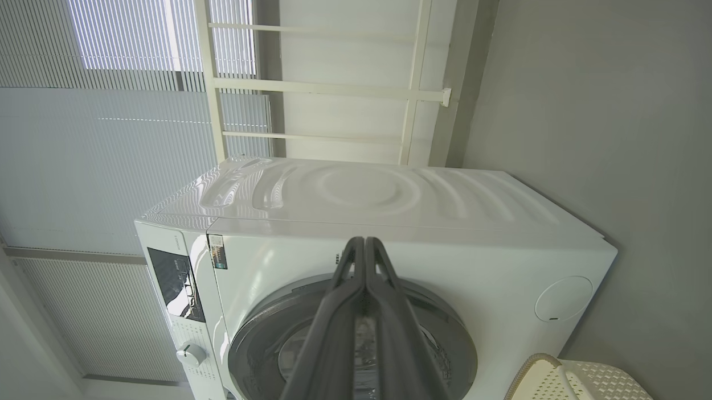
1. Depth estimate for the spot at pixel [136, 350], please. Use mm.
approximately 1668 millimetres
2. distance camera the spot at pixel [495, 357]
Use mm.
approximately 532 millimetres
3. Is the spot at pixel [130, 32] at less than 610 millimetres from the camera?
no
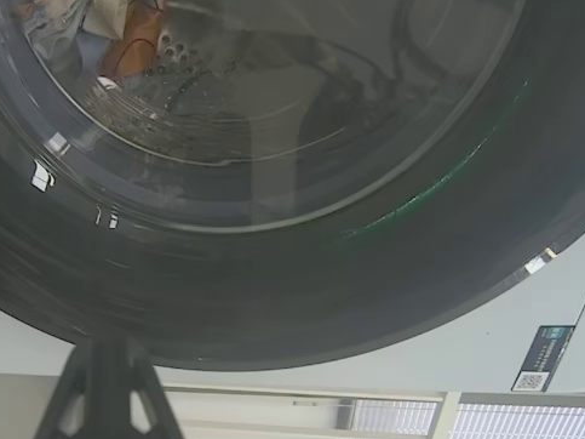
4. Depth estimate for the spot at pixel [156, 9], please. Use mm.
approximately 422 millimetres
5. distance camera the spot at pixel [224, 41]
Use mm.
approximately 426 millimetres
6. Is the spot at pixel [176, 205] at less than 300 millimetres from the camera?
no
